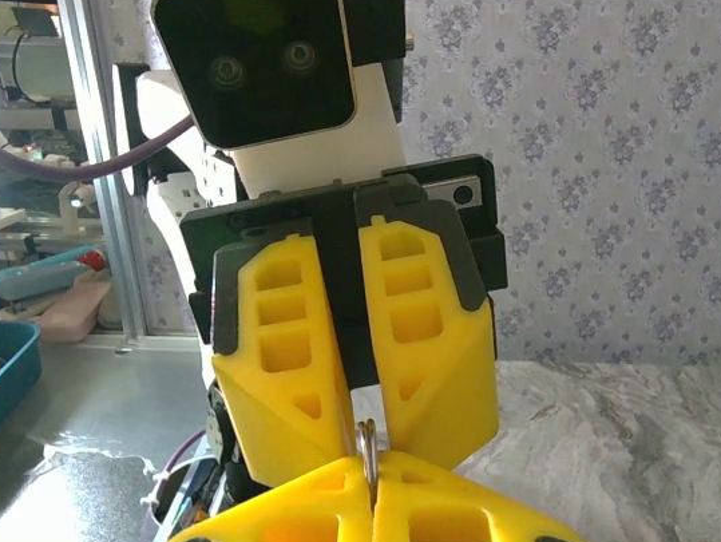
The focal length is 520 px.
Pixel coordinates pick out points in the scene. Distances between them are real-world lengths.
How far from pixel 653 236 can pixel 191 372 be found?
648mm

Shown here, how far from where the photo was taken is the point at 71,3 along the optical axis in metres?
0.601

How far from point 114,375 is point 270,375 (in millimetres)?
662

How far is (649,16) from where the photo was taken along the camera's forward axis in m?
0.606

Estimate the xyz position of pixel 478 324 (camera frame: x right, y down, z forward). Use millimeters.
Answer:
(24, 11, 108)

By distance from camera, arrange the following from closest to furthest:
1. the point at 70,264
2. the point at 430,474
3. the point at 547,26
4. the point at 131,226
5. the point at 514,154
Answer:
1. the point at 430,474
2. the point at 547,26
3. the point at 514,154
4. the point at 131,226
5. the point at 70,264

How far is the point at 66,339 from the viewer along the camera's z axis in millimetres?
754

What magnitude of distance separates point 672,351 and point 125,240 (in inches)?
31.90

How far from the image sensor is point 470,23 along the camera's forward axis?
0.618 m

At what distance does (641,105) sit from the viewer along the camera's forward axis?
643mm

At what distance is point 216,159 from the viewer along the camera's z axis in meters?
0.303

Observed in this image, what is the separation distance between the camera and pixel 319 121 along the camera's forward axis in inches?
5.73

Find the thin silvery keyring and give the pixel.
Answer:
(365,444)

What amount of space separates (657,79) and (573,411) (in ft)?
1.363

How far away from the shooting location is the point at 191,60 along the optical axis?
0.128 m

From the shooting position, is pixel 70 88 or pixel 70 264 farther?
pixel 70 264

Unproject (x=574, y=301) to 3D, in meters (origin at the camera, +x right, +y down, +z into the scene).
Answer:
(0.308, 0.044, 0.746)

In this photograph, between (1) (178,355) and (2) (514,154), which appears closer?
(2) (514,154)
